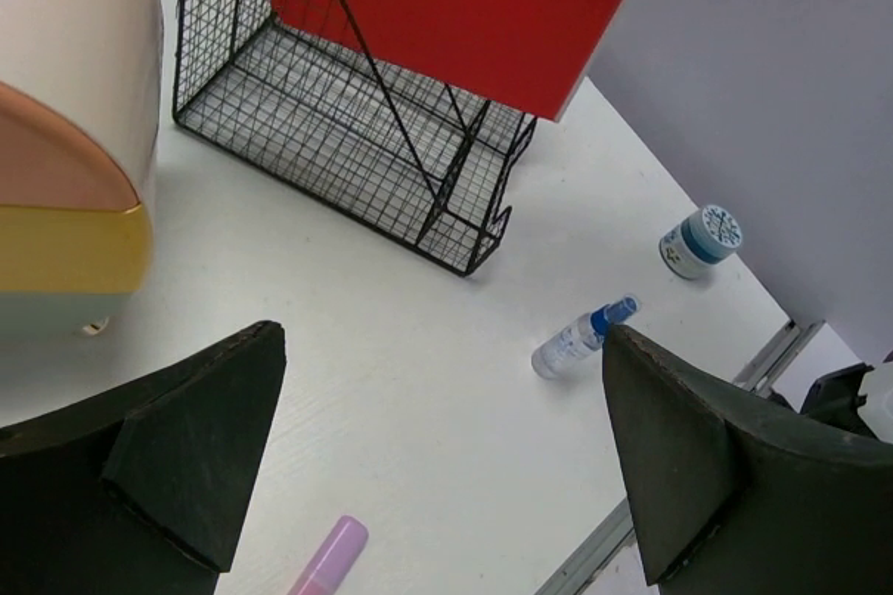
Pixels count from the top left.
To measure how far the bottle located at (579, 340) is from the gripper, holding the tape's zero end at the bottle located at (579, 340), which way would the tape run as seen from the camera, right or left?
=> Left
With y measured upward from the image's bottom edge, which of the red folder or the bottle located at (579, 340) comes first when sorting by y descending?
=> The red folder
